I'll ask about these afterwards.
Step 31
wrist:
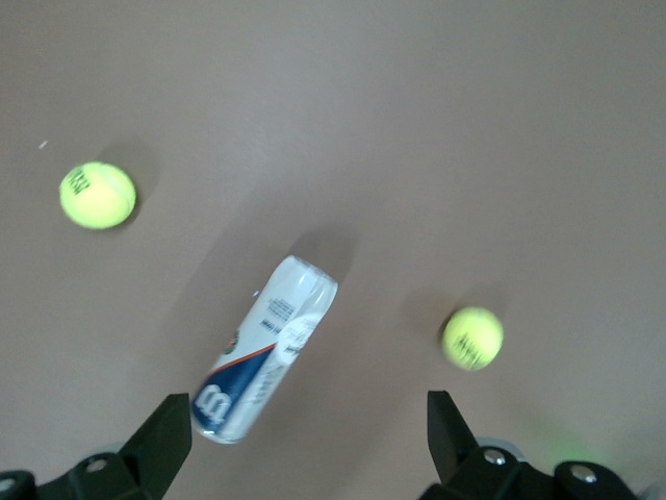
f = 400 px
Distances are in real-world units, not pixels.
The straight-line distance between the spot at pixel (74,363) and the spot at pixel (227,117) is 13 in.
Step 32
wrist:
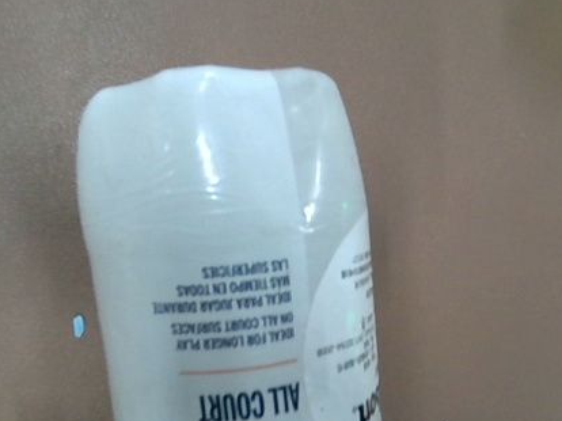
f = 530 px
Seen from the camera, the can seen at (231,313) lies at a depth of 4 in.
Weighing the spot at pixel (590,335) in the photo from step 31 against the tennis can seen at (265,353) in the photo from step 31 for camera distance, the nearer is the tennis can seen at (265,353) in the photo from step 31.
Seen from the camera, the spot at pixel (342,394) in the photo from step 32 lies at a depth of 5 in.
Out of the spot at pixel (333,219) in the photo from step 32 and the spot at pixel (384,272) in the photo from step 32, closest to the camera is the spot at pixel (333,219) in the photo from step 32.
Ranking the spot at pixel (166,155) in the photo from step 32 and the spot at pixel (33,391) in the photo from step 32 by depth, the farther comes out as the spot at pixel (33,391) in the photo from step 32.
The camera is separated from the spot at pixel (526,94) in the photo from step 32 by 8 in.
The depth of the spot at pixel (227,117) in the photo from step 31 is 18 in.
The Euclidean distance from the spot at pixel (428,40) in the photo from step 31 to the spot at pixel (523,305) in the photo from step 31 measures 14 in.
